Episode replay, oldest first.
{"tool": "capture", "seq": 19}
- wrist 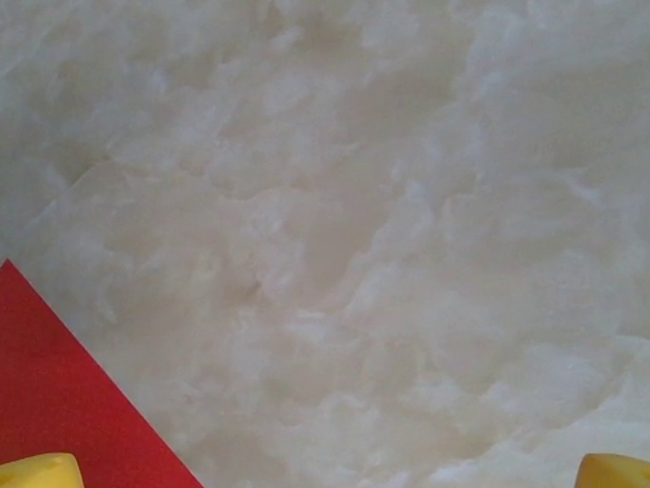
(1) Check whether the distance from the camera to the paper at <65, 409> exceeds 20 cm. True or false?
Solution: true
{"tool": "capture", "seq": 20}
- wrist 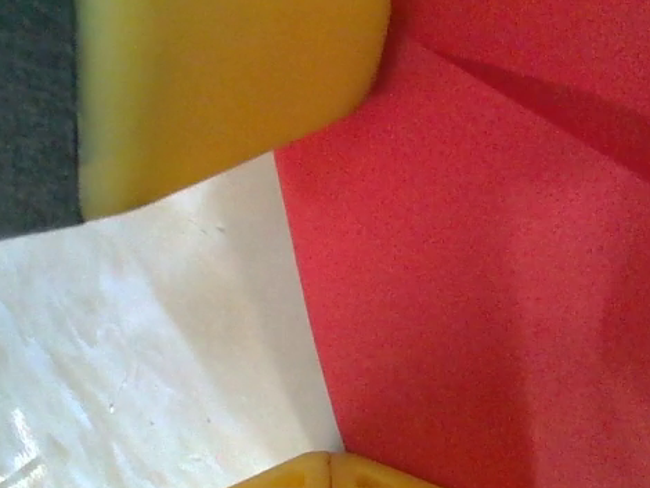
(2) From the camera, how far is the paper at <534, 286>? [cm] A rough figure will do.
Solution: about 7 cm
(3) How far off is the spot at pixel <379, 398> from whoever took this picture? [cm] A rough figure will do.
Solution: about 8 cm
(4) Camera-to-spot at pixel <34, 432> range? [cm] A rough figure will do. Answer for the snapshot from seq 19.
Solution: about 28 cm
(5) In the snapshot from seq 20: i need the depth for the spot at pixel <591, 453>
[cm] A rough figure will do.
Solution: about 7 cm
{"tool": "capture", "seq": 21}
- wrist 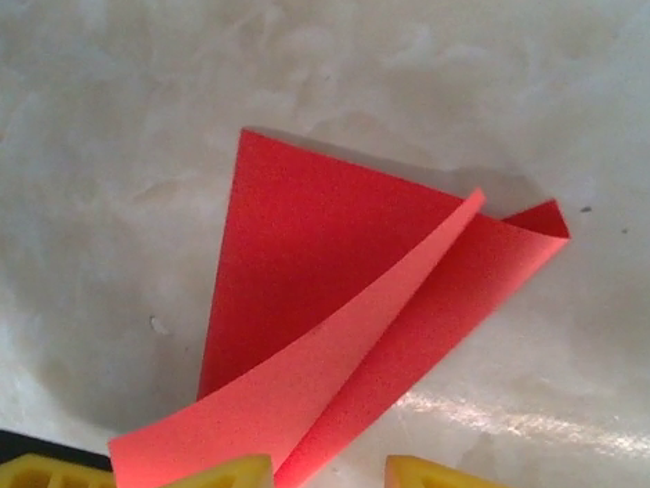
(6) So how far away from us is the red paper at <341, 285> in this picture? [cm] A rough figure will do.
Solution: about 14 cm
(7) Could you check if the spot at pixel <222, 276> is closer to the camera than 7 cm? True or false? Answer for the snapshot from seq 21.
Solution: false
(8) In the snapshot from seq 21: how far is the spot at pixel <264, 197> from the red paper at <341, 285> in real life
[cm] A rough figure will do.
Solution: about 3 cm
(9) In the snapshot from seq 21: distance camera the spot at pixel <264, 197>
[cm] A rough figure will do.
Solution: about 15 cm
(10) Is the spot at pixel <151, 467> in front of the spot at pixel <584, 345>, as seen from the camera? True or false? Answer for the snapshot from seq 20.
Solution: false
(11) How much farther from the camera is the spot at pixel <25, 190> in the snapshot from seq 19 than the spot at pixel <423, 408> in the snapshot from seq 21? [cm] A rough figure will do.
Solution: 19 cm
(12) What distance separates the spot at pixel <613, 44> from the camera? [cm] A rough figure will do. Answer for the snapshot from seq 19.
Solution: about 22 cm
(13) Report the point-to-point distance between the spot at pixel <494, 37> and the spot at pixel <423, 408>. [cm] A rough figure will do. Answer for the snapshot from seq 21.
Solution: about 9 cm
